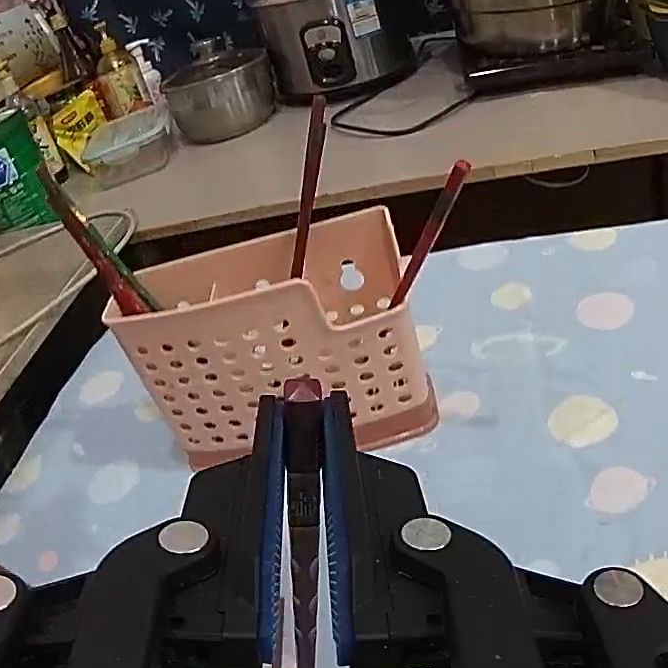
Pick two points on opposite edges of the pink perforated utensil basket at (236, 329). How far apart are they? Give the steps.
Actual size ~ 18.0 cm
Edge pixels: (146, 388), (412, 317)
Apparent size = sqrt((412 - 146)**2 + (388 - 317)**2) = 275 px
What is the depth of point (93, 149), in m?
0.938
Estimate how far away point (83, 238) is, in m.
0.390
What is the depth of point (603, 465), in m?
0.334
